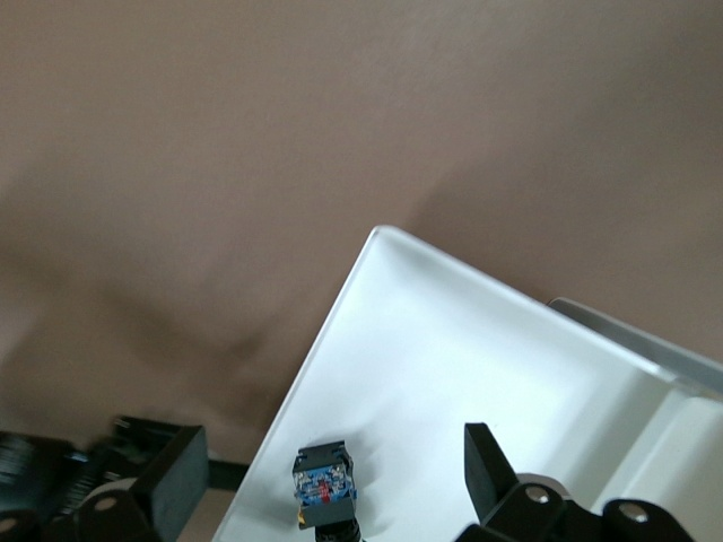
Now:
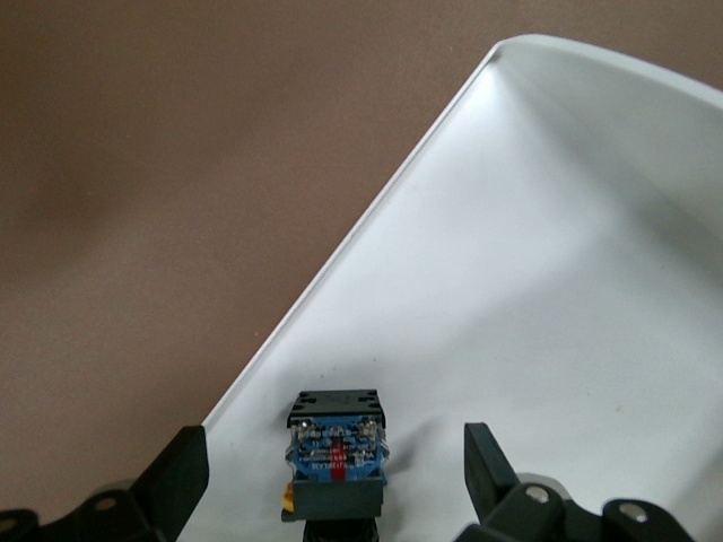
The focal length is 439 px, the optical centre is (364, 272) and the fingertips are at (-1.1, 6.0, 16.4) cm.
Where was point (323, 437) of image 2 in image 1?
[313, 481]
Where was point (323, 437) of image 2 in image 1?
[313, 481]
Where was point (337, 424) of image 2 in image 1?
[319, 472]
